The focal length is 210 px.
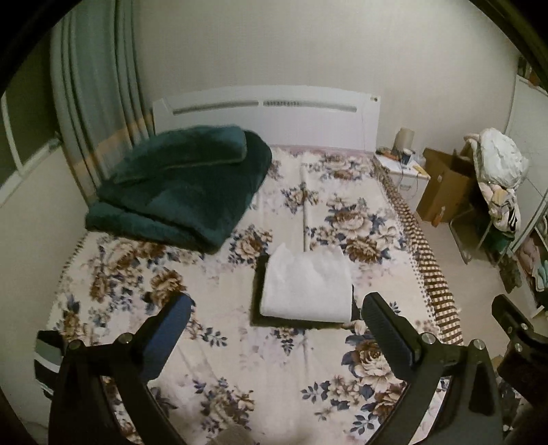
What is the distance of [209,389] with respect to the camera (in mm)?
427

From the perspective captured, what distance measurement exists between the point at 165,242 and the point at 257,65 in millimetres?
1334

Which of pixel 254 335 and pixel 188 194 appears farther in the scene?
pixel 188 194

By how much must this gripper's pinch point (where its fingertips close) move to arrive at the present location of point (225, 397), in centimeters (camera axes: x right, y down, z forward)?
(-12.8, 41.0, 28.1)

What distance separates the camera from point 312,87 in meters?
1.23

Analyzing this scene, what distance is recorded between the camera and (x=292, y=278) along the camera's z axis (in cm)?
58.6

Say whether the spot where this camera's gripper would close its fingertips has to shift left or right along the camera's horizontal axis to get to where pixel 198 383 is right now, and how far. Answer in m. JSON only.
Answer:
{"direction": "left", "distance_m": 0.209}

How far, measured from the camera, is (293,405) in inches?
15.77

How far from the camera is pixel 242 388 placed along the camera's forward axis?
0.44 m

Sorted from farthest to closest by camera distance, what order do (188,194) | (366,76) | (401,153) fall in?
(401,153), (366,76), (188,194)

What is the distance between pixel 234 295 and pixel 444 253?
1.72 m

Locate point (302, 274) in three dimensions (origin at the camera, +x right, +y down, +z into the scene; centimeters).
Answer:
(8.4, 12.9, 59.7)

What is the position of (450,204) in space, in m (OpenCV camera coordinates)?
(1.625, -0.238, 1.391)

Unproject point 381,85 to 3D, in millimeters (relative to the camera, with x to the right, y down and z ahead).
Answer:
(819, -1105, 1139)

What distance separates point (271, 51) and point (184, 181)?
3.729 feet

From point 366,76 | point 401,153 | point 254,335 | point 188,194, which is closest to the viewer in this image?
point 254,335

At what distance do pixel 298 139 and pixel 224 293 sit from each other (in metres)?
1.28

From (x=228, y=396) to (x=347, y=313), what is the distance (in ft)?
1.32

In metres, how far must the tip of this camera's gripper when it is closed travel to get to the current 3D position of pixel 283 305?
0.44

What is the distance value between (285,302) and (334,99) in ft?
4.71

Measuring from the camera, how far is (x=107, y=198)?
0.84m

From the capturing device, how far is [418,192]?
1.40 m

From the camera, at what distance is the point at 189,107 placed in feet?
4.54

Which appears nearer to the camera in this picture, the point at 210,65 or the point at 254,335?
the point at 254,335

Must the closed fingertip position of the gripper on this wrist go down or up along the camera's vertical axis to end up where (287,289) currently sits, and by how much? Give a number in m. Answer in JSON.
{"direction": "down", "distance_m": 0.129}

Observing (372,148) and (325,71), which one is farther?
(372,148)

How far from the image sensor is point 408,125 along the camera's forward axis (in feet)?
4.36
